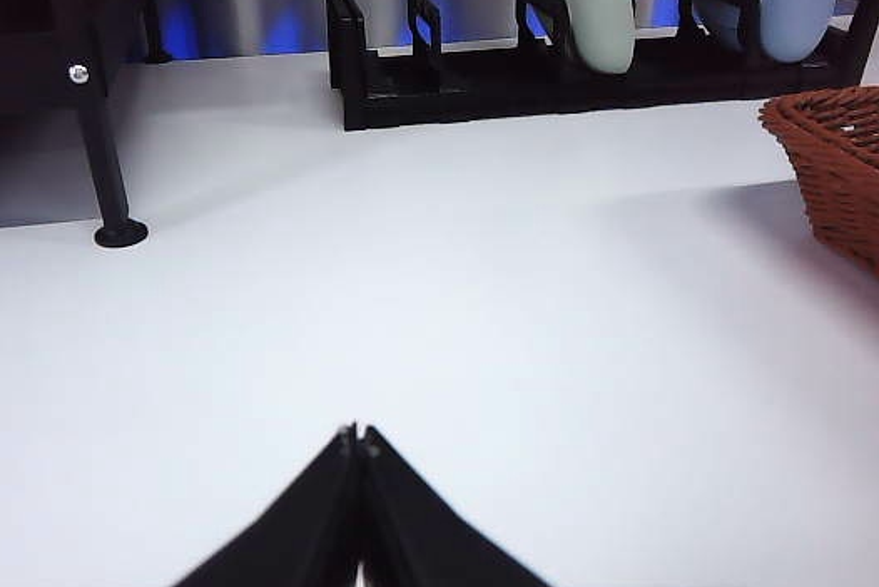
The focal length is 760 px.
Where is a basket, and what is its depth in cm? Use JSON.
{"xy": [826, 131], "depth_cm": 35.6}
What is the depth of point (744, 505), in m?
0.250
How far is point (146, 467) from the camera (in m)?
0.272
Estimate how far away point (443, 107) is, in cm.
55.1
